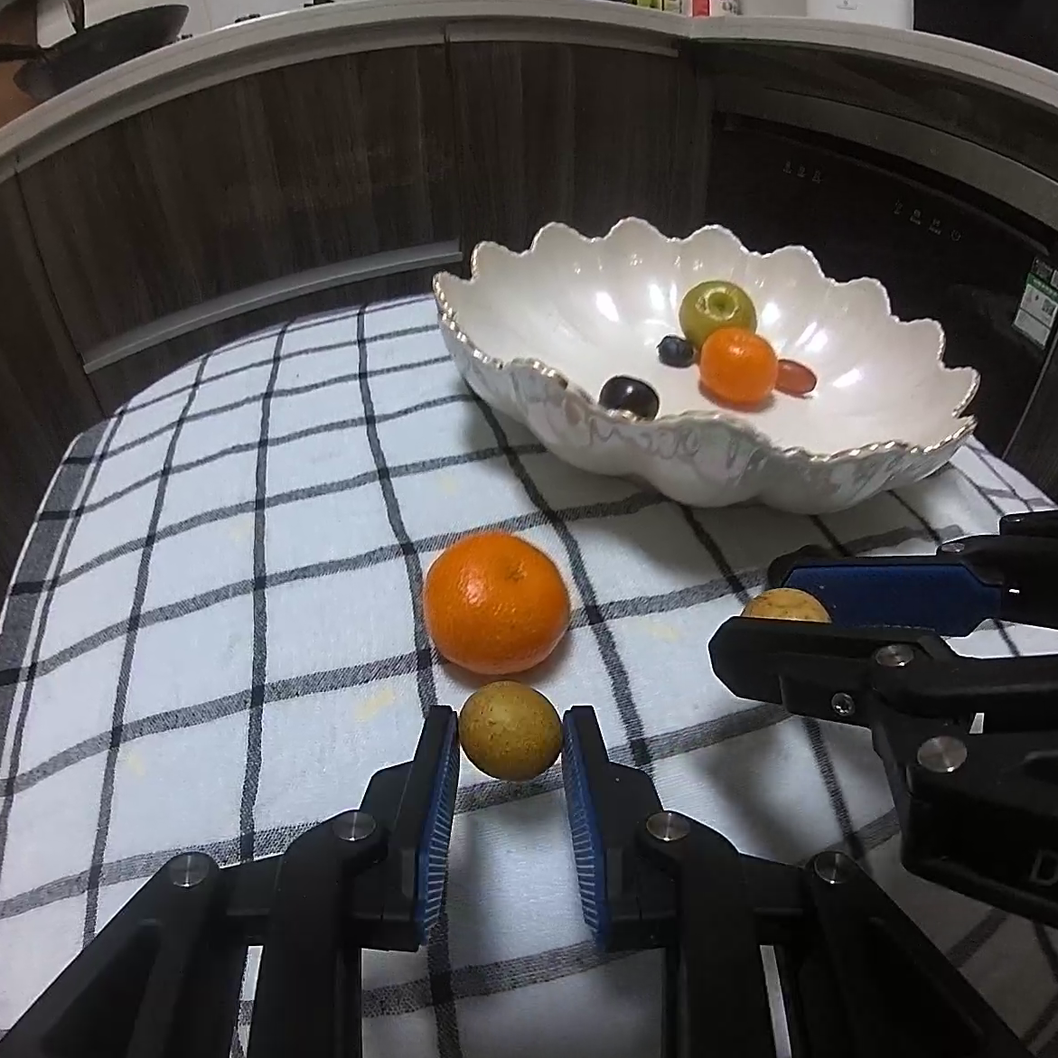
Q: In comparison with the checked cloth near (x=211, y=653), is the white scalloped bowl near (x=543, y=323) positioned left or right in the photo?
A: Right.
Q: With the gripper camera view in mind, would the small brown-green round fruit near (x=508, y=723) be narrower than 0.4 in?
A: No.
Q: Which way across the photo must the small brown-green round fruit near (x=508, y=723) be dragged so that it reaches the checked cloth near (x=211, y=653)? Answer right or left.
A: Left.
